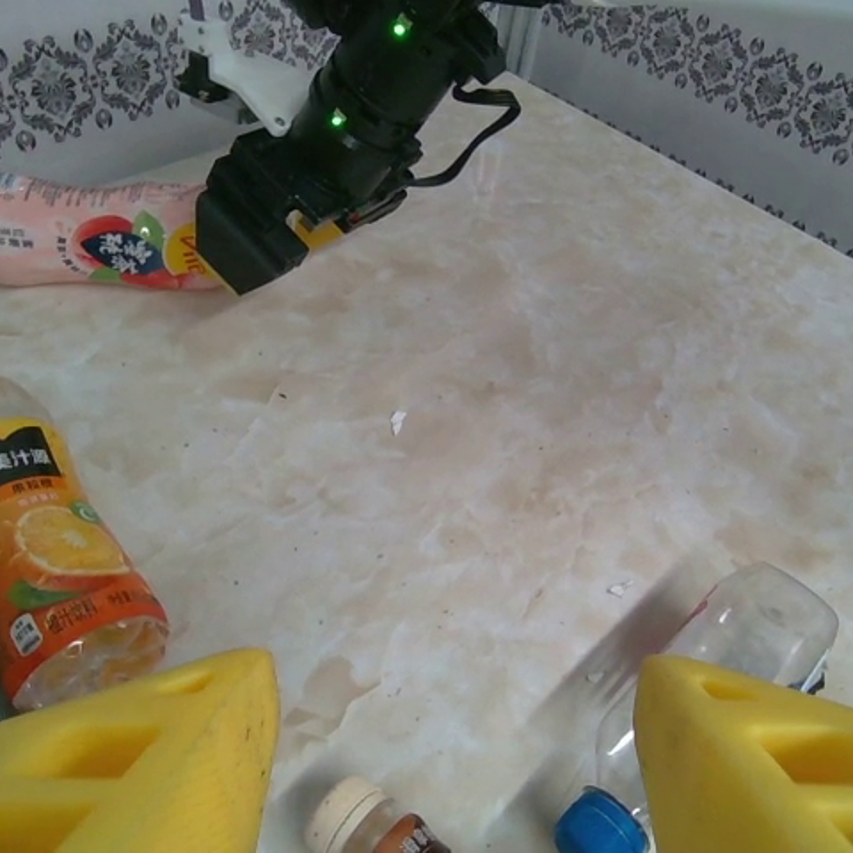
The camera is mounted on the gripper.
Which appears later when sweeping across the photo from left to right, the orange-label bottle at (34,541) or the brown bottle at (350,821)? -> the brown bottle
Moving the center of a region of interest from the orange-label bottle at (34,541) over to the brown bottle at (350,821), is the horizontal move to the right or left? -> right
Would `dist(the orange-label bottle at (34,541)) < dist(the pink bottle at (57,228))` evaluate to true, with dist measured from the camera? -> yes
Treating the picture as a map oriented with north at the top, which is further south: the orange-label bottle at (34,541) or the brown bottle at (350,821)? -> the brown bottle
